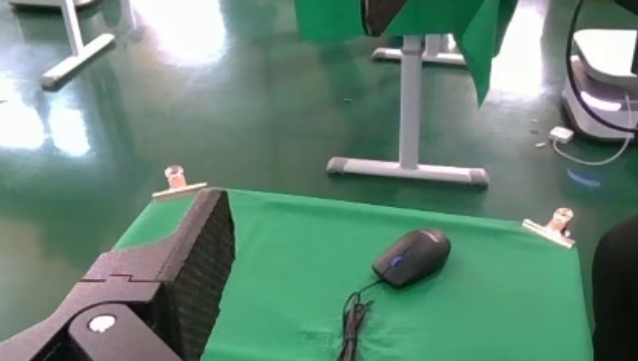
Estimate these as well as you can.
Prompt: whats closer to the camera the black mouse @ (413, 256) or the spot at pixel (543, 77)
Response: The black mouse @ (413, 256) is closest.

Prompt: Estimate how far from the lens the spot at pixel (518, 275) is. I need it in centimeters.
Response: Approximately 80.2 centimeters.

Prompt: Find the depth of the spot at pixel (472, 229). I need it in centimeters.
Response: 87.9 centimeters from the camera.

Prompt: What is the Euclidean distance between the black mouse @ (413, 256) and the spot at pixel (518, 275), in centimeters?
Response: Just about 13.3 centimeters.

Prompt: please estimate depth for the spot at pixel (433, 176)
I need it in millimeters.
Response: Roughly 2162 millimeters.

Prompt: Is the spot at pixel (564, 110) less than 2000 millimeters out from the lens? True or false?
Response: false

